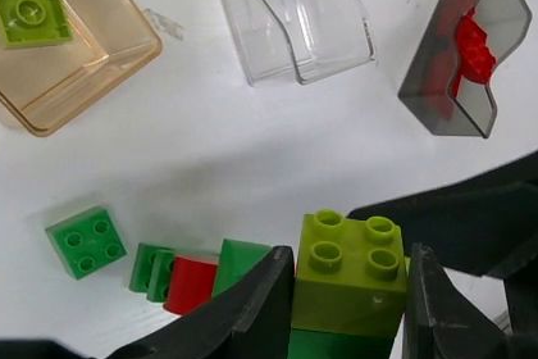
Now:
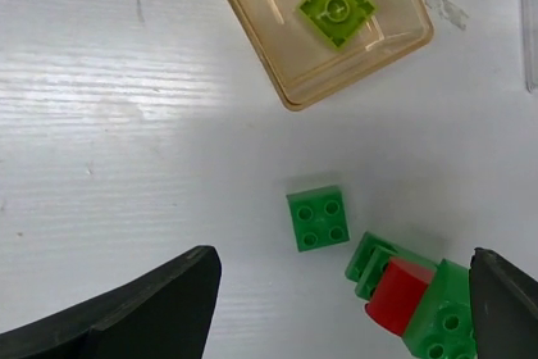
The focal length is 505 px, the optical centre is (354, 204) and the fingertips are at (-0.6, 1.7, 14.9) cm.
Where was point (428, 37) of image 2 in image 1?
[159, 49]
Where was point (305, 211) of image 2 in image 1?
[74, 237]
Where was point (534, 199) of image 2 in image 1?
[280, 175]
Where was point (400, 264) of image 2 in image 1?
[186, 257]
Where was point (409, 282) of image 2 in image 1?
[199, 269]
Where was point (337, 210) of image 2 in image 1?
[107, 228]
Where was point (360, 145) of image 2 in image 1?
[113, 161]
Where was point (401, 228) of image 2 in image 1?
[173, 230]
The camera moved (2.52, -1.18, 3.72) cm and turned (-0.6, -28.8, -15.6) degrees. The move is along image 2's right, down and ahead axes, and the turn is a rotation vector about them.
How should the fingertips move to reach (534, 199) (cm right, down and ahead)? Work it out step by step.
Match in image 1: (280, 175)
Lens distortion: small, but the shift is too small to rely on once the turn is undone
Depth by eye ≈ 34.6 cm
Right of the camera = (x − centre x) × depth ÷ focal length = (534 − 354) × 34.6 ÷ 505 = 12.3 cm
Down from the camera = (y − centre y) × depth ÷ focal length = (199 − 204) × 34.6 ÷ 505 = -0.3 cm
From the fingertips = (right, down, depth) − fingertips = (12.3, -0.3, 34.6) − (-0.6, 1.7, 14.9) = (12.9, -2.0, 19.7) cm
Between the fingers? no
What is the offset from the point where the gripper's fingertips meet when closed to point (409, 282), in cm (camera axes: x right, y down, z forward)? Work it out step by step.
Match in image 1: (199, 269)
Lens distortion: small
Without the rotation = (199, 269) rotated by (0.6, 28.8, 15.6) degrees = (445, 253)
Disparity in x = 445 − 409 = 36 px
Pixels from centre = 445 − 354 = 91 px
Depth = (focal length × move right − pixels from centre × move ahead) ÷ disparity = (505 × 2.52 − 91 × 3.72) ÷ 36 = (1272.6 − 338.52) ÷ 36 = 934.08 ÷ 36 = 25.9 cm
Right of the camera = (x − centre x) × depth ÷ focal length = (409 − 354) × 25.9 ÷ 505 = 2.8 cm
Down from the camera = (y − centre y) × depth ÷ focal length = (282 − 204) × 25.9 ÷ 505 = 4.0 cm
From the fingertips = (right, down, depth) − fingertips = (2.8, 4.0, 25.9) − (-0.6, 1.7, 14.9) = (3.4, 2.3, 11.0) cm
Between the fingers? no
